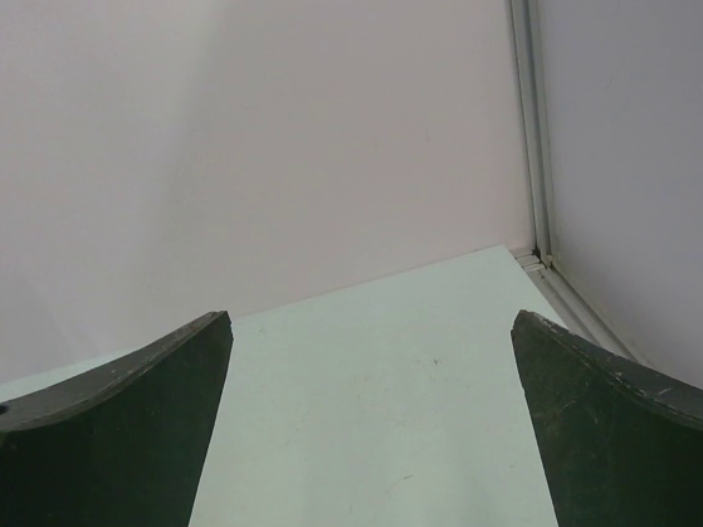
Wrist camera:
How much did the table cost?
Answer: I can't tell from the photo.
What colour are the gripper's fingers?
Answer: The gripper's fingers are dark, close to black.
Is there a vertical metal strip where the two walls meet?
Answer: Yes, there is.
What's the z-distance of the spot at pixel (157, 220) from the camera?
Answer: 75.0 cm
